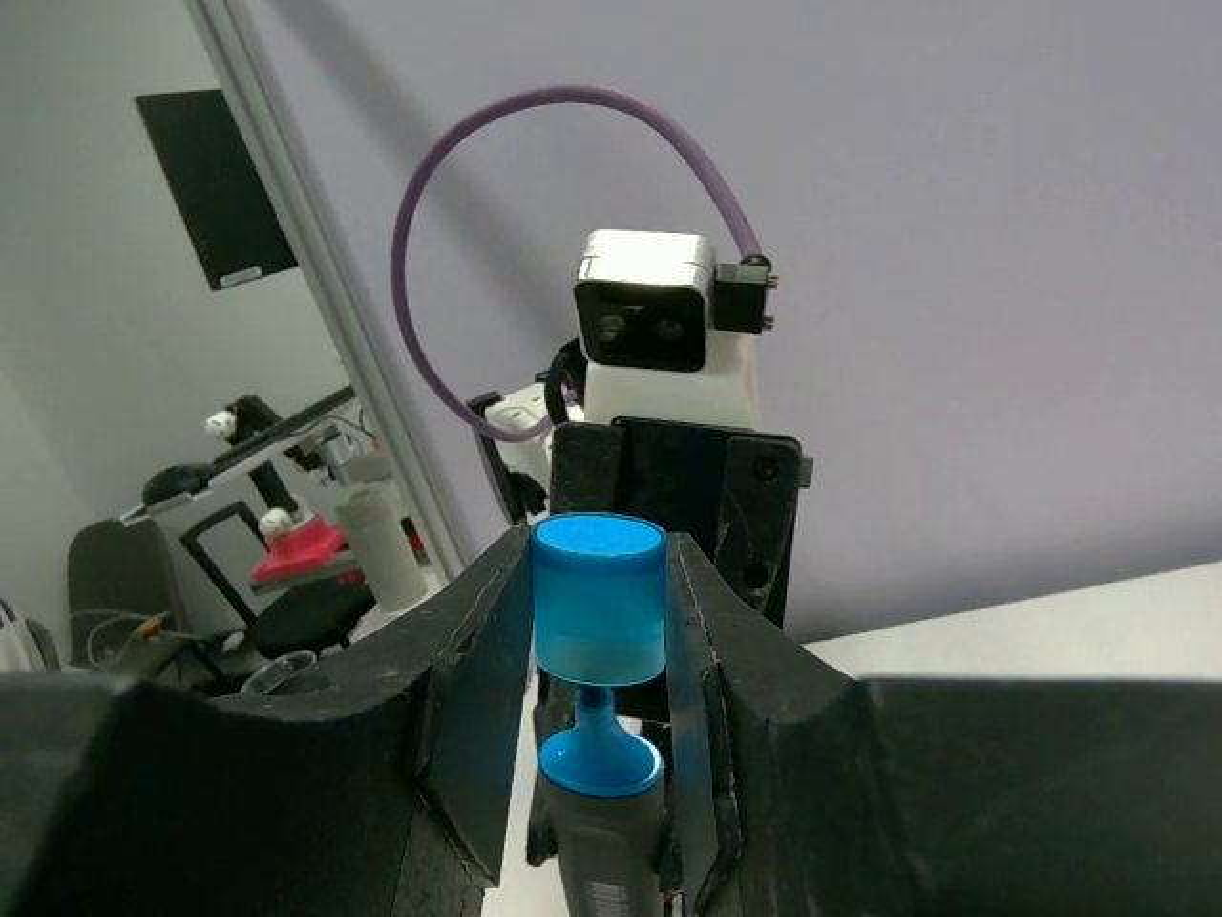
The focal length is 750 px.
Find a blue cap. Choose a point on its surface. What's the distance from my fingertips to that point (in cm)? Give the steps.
Where the fingertips would meet: pixel (598, 549), depth ≈ 14.9 cm
Blue cap: pixel (600, 564), depth ≈ 13.3 cm
Forward = object depth - fingertip depth = 13.3 - 14.9 = -1.6 cm
Right of the fingertips ≈ 0.1 cm
Down from the fingertips ≈ 0.1 cm
Straight-line distance = √(forward² + right² + down²) = √((-1.6)² + 0.1² + 0.1²) = 1.6 cm
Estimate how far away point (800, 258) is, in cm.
70.2
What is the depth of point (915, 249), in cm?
69.1
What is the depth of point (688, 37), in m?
0.641
